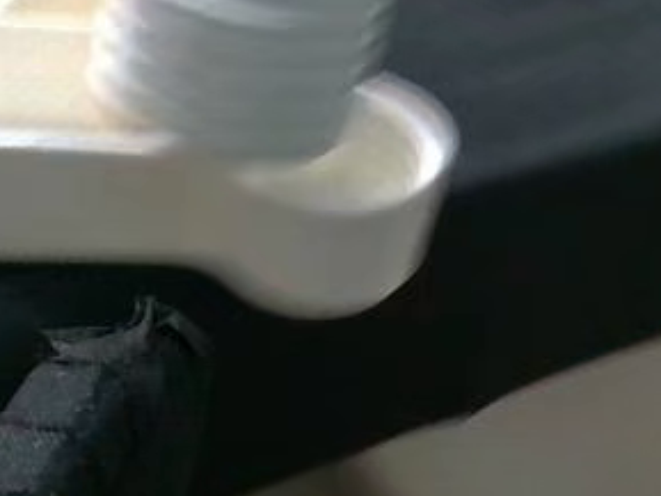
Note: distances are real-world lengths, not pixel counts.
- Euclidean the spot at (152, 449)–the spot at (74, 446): 1.4 centimetres.
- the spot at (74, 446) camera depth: 7.5 centimetres.
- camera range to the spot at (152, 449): 8.8 centimetres.
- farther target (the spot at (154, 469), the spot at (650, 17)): The spot at (650, 17).
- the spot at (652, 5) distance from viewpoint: 44.1 centimetres.
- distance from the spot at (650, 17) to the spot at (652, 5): 1.5 centimetres.
